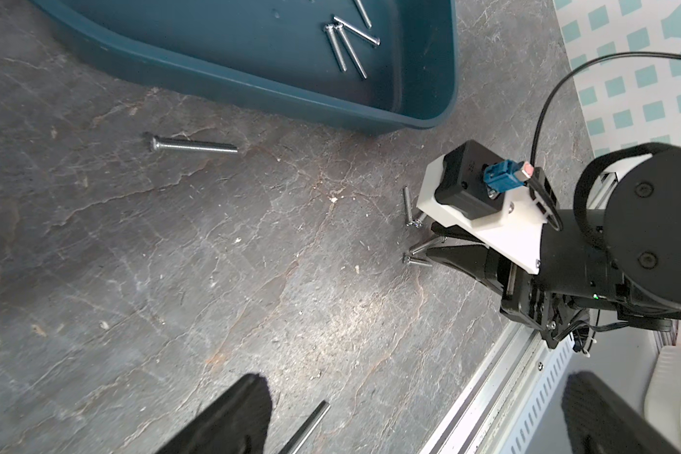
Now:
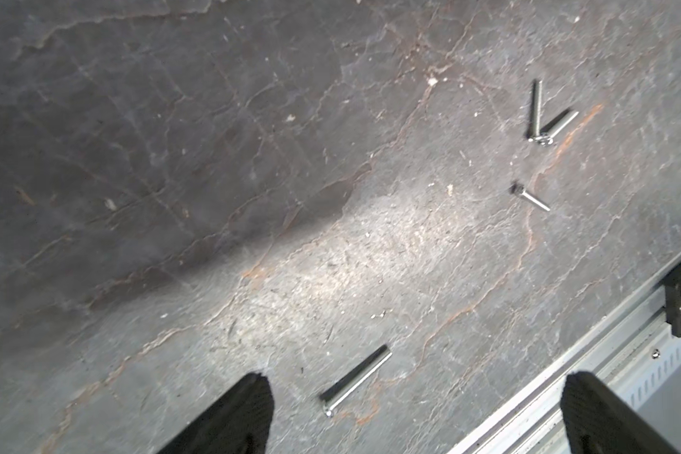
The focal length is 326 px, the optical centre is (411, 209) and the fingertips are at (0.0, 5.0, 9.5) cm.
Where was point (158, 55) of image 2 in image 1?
[145, 215]
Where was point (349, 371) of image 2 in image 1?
[297, 429]
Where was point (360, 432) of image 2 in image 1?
out of view
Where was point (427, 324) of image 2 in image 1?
[355, 376]
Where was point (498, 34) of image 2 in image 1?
[373, 163]
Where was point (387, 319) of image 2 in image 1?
[323, 378]
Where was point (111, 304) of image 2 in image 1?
[100, 407]
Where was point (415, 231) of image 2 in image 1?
[336, 304]
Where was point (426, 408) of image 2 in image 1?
[365, 452]
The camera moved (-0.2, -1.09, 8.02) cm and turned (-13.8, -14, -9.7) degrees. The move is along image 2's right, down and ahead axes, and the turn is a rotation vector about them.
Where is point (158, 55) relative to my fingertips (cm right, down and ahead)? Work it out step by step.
Same point in image 1: (145, 215)
Lens distortion: small
With the camera's turn undone = (145, 215) rotated by (13.8, 14, 9.7) degrees = (259, 106)
Shift in x = 259 − 158 = 101 px
Pixels from centre = 259 − 411 = -152 px
Depth = (focal length × move right − pixels from centre × move ahead) ÷ shift = (326 × (-0.2) − (-152) × 8.02) ÷ 101 = (-65.2 − (-1219.04)) ÷ 101 = 1153.84 ÷ 101 = 11.4 cm
Right of the camera ≈ -8.9 cm
Down from the camera ≈ -5.0 cm
Offset = (right, down, depth) − fingertips = (-8.9, -5.0, 11.4) − (0.0, 5.0, 9.5) = (-8.9, -10.0, 1.9) cm
Between the fingers? no
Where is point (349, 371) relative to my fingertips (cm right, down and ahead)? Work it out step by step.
Same point in image 1: (297, 429)
Lens distortion: small, but non-square pixels can throw off triangulation
Depth by eye ≈ 17.3 cm
Right of the camera ≈ -3.3 cm
Down from the camera ≈ 8.1 cm
Offset = (right, down, depth) − fingertips = (-3.3, 8.1, 17.3) − (0.0, 5.0, 9.5) = (-3.3, 3.1, 7.8) cm
Between the fingers? no
